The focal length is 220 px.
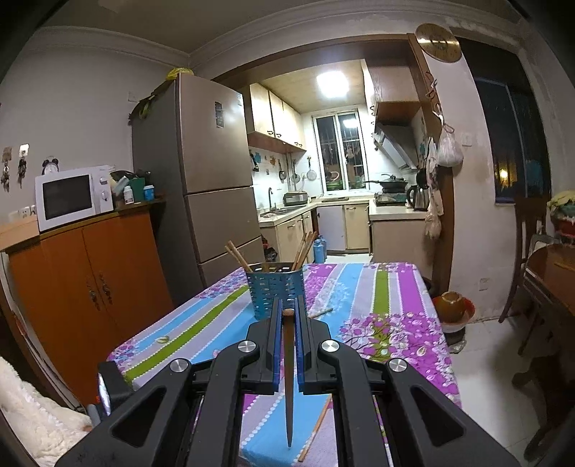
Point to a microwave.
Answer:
(72, 195)

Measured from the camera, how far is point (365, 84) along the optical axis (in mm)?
1959

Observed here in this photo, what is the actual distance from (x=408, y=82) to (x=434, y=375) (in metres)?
1.870

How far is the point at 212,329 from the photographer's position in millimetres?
546

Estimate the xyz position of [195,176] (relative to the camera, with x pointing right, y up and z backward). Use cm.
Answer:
(-45.6, 34.1, -100.9)

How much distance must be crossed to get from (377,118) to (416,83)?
643mm

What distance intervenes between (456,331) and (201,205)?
1648 millimetres

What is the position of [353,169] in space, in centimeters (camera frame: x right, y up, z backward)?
(112.4, 126.6, -342.4)

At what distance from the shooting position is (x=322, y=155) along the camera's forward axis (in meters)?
3.515

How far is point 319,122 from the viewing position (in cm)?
332.8

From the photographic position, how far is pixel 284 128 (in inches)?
100.94

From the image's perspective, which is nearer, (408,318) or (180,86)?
(408,318)

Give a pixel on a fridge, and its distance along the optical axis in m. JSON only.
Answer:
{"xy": [212, 190], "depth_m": 1.118}

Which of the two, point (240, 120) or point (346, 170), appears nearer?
point (240, 120)

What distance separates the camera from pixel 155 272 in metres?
1.050

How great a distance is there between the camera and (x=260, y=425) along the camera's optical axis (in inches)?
10.04

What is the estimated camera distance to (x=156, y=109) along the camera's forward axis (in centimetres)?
96.3

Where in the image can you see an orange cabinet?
(90,287)

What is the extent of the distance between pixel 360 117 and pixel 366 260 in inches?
89.85

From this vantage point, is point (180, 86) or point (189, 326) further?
point (180, 86)
